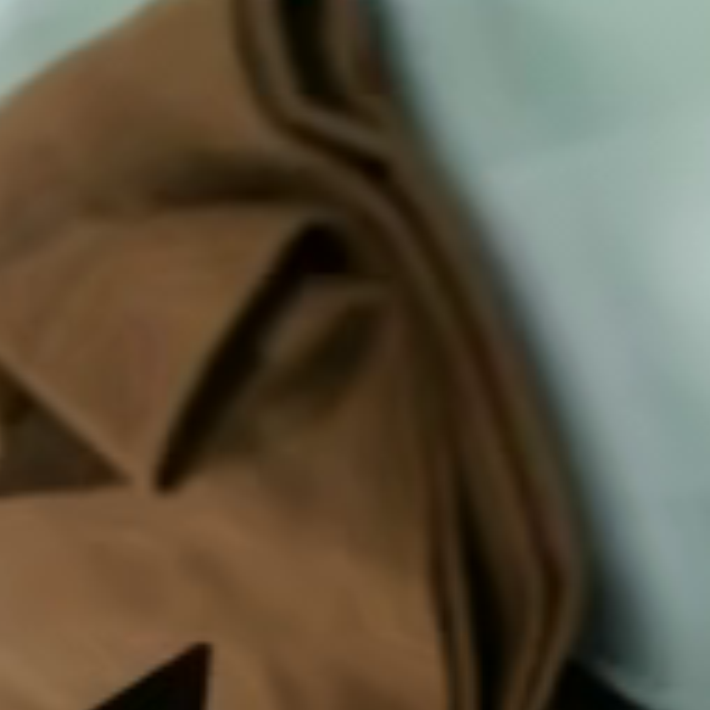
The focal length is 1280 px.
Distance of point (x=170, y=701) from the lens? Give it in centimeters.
I'd say 16.8 cm.
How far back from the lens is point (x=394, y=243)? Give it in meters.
0.158 m.
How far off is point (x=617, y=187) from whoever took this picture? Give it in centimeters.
It's about 14.2 cm away.
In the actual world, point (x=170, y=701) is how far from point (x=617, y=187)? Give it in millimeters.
They're about 88 mm apart.
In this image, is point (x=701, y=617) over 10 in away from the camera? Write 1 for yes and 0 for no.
0
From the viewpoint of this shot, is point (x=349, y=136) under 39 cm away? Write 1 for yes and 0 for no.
1
